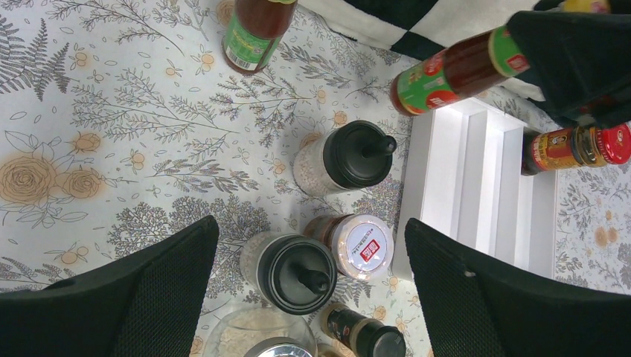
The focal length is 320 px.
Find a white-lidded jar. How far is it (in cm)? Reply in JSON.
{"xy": [356, 234], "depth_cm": 29.2}
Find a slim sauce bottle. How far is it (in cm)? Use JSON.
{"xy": [261, 16], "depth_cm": 26.6}
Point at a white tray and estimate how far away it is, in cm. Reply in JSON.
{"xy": [469, 195], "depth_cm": 46.6}
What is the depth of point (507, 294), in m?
0.071
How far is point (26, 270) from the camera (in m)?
0.271
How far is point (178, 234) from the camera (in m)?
0.115
